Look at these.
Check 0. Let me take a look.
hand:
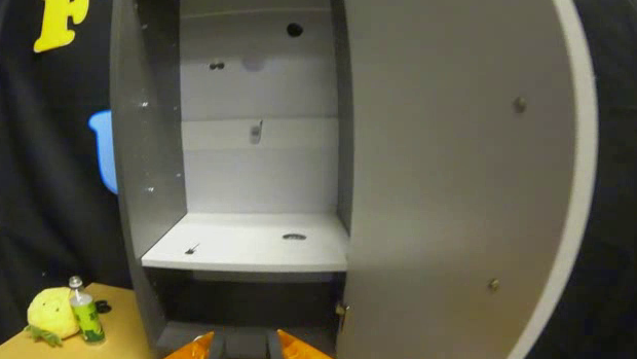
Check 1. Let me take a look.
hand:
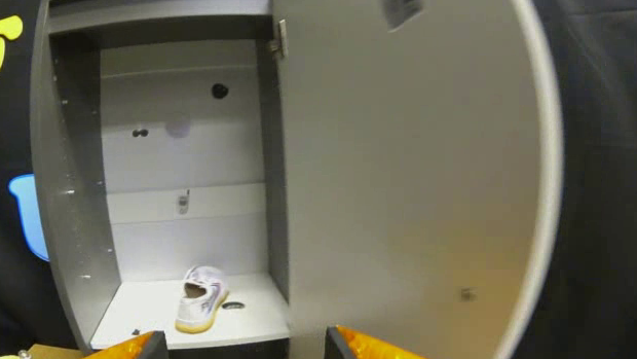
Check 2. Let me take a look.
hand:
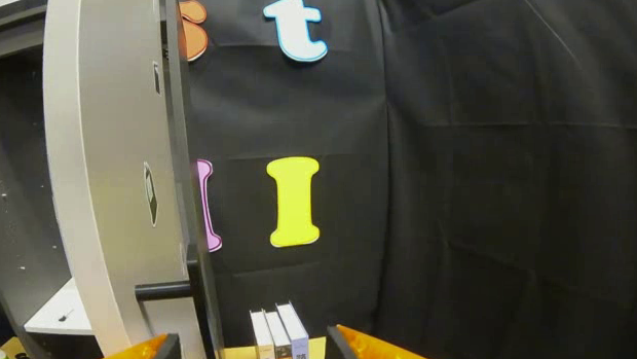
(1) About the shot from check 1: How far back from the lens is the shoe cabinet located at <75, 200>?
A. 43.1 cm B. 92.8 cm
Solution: A
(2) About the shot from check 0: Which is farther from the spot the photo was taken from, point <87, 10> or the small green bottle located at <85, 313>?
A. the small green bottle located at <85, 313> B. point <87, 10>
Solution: B
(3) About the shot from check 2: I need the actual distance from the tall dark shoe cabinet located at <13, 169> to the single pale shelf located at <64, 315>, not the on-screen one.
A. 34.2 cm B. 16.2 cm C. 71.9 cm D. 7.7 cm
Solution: A
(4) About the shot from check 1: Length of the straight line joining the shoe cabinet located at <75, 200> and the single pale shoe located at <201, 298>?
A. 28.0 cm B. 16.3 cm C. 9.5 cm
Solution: A
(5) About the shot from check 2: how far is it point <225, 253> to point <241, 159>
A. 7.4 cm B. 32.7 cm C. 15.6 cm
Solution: B
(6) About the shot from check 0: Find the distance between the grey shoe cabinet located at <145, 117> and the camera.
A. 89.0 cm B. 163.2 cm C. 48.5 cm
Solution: C
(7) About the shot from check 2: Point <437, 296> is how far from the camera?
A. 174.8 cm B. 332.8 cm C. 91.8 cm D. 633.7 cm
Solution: C
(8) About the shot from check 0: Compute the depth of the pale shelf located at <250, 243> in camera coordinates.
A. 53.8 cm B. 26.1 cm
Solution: A
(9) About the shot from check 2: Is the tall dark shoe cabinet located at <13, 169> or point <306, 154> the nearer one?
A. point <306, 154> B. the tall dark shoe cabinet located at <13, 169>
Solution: B
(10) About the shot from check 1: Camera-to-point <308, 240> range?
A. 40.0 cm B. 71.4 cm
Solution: A
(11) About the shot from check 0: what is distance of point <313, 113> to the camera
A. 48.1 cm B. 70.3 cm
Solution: B
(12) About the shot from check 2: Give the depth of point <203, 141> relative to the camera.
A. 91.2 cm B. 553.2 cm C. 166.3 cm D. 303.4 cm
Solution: A
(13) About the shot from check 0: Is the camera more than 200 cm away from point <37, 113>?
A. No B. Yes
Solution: A
